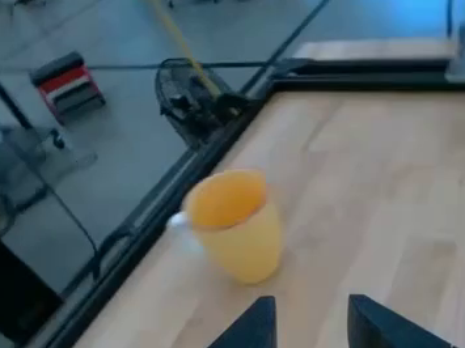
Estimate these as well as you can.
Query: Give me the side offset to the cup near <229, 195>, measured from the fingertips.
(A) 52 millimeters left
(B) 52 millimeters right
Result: (A) 52 millimeters left
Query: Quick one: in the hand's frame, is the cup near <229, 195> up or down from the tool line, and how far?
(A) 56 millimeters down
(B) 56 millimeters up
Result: (A) 56 millimeters down
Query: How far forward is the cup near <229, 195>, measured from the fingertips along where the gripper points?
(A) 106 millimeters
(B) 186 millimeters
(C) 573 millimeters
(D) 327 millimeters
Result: (D) 327 millimeters
